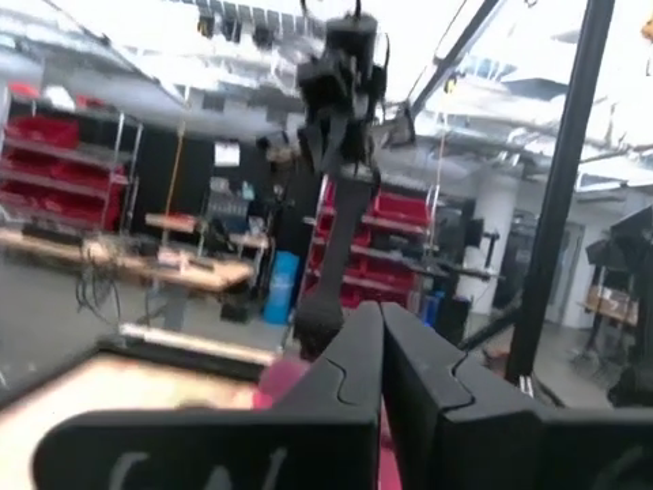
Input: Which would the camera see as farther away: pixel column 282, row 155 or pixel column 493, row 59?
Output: Pixel column 493, row 59, I'd say.
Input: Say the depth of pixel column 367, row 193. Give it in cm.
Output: Roughly 82cm.
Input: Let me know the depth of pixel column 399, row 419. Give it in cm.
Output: The depth is 8cm.
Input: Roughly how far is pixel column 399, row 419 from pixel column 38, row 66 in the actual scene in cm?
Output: They're about 626cm apart.
